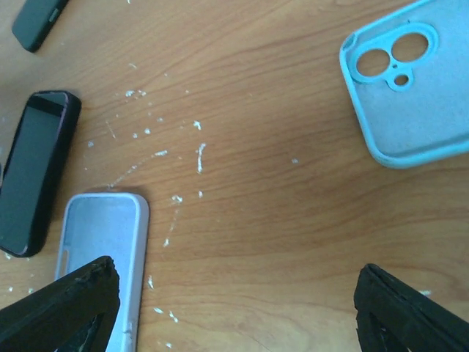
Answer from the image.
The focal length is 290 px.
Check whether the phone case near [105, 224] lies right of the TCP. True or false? False.
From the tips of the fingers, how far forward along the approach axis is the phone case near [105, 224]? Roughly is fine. 10 cm.
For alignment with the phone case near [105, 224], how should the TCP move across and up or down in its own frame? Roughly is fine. Left 10 cm and down 6 cm.
